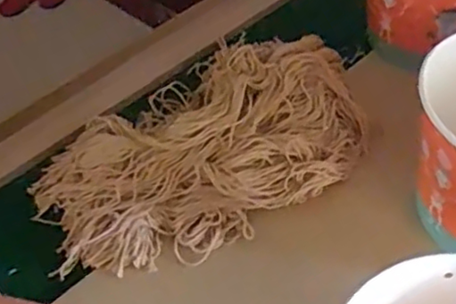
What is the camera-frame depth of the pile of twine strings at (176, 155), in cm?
55.4
